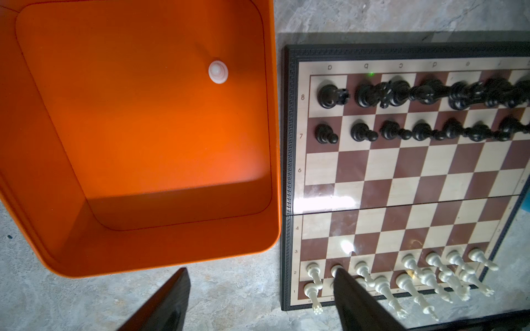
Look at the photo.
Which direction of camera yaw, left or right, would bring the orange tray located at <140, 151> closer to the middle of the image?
Left
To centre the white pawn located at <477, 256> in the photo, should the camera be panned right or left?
Right
